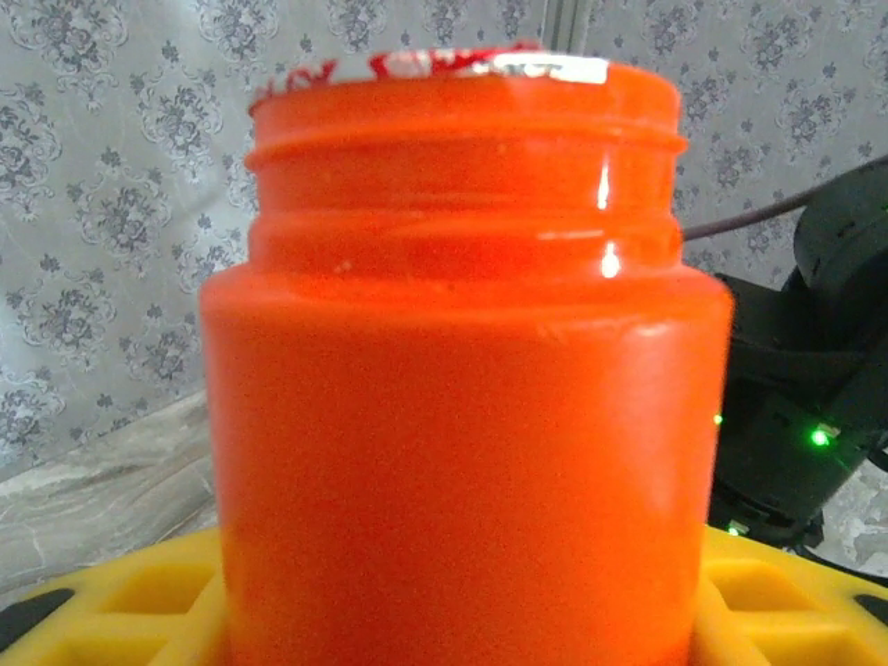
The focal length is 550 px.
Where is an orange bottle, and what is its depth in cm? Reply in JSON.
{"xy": [458, 389], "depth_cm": 4.5}
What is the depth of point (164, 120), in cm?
40.7
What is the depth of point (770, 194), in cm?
61.1
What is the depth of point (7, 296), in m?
0.38
